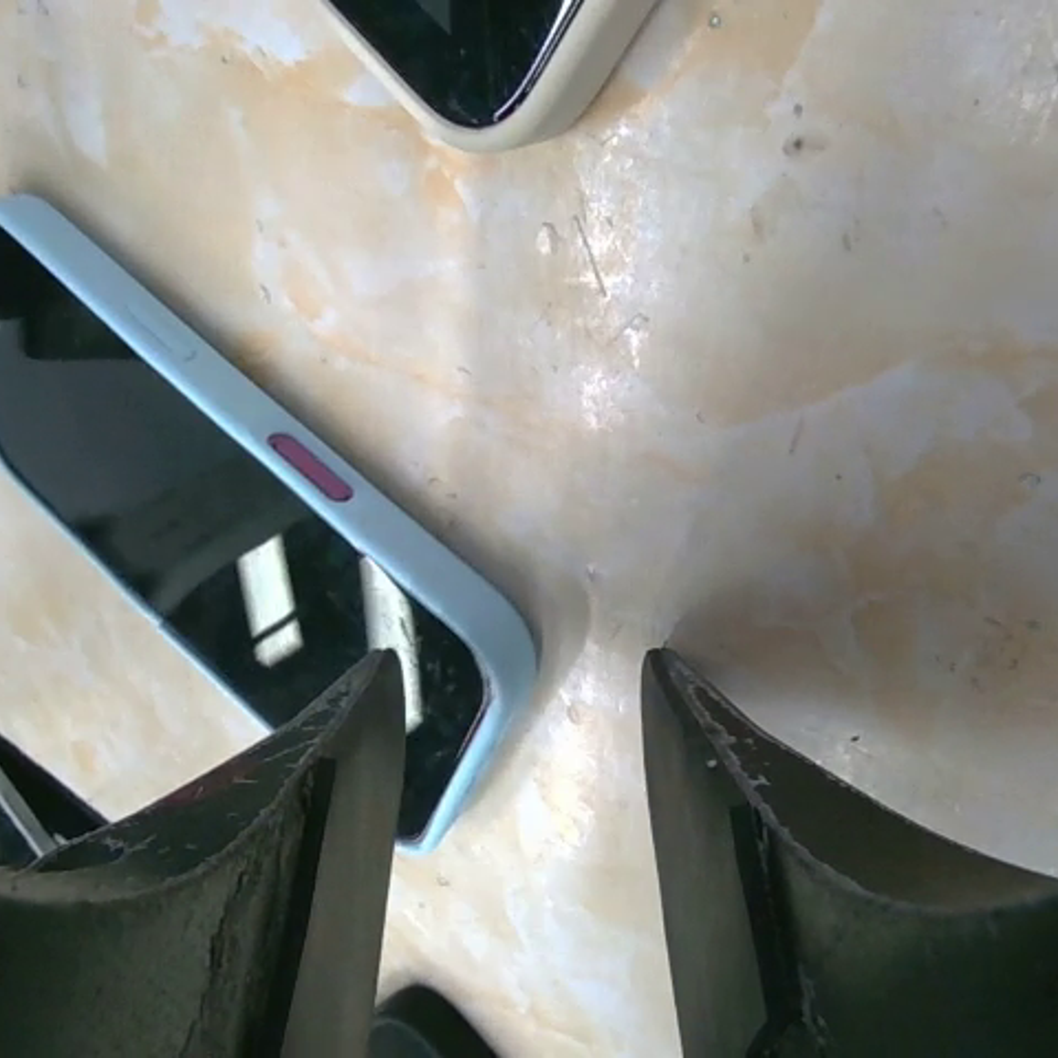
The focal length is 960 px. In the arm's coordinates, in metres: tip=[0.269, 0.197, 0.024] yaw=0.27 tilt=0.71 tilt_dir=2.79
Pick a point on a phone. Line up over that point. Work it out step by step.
Phone: pixel (223, 516)
Going straight down, the gripper lands at: (572, 629)
Error right in the picture ≈ -0.072 m
Error up in the picture ≈ 0.004 m
Picture right, in the arm's axes = (cos(yaw), sin(yaw)) = (cos(0.27), sin(0.27)) = (0.964, 0.267)
Picture up, in the arm's axes = (-sin(yaw), cos(yaw)) = (-0.267, 0.964)
Move = error right × picture right + error up × picture up = -0.072 × (0.964, 0.267) + 0.004 × (-0.267, 0.964) = (-0.070, -0.015) m
New position = tip + move = (0.269, 0.197) + (-0.070, -0.015) = (0.199, 0.182) m
Length of the move = √((-0.070)² + (-0.015)²) = 0.072 m
Lined up before moving (within 0.02 m)? 0.072 ≥ 0.02, so no
